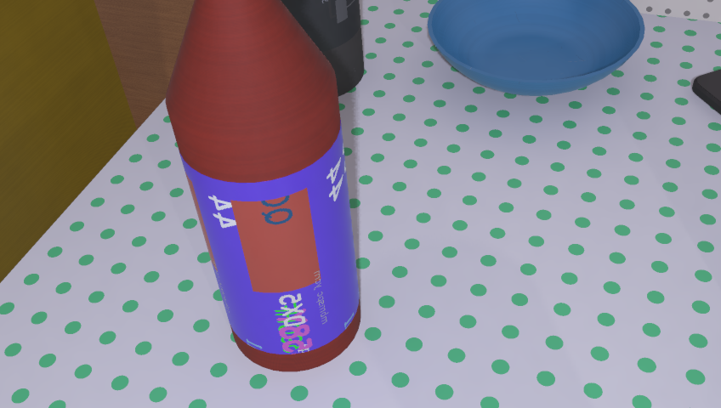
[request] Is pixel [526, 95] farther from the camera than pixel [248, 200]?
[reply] Yes
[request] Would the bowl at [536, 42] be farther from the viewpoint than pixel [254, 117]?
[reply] Yes
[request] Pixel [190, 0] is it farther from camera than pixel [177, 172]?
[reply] Yes
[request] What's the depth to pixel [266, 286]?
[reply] 34.8 centimeters
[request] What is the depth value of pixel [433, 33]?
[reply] 54.6 centimeters
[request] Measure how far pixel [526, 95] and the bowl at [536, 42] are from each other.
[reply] 7.8 centimeters
